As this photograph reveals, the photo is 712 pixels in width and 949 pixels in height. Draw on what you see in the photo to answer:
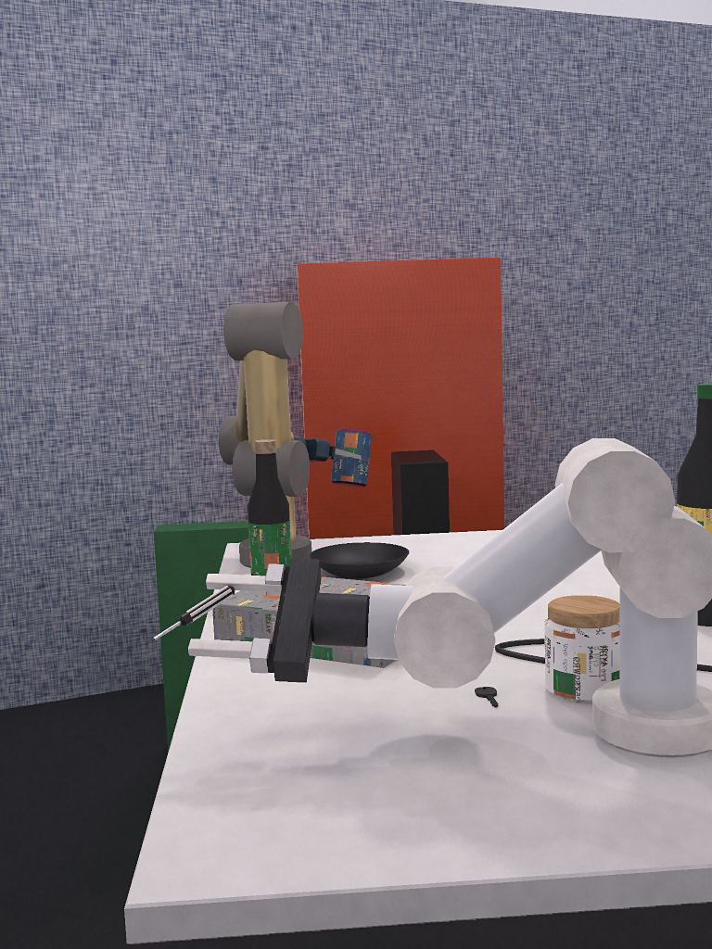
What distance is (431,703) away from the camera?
1046 millimetres

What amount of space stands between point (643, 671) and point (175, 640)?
7.626 feet

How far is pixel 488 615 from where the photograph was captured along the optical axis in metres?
0.905

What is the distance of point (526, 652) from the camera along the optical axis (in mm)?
1195

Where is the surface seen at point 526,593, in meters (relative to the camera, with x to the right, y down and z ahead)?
(0.154, 0.108, 0.914)

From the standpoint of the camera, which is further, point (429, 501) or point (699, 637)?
point (429, 501)

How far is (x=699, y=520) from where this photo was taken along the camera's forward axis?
1256mm

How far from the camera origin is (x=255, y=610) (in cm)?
123.0

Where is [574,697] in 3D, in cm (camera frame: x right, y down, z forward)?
(22.2, 22.6, 102.8)

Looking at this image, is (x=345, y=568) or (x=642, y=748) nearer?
(x=642, y=748)

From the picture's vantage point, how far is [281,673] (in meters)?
0.916

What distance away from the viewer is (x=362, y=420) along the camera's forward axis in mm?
3513

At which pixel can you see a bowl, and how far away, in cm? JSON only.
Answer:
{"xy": [360, 557], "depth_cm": 166.3}

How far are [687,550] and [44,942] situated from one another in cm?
187.3

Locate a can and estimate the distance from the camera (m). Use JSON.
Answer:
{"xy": [351, 466], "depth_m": 2.024}

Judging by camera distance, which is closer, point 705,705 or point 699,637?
point 705,705

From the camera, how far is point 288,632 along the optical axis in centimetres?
93.3

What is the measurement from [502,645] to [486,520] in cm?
240.0

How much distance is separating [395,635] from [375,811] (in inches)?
6.25
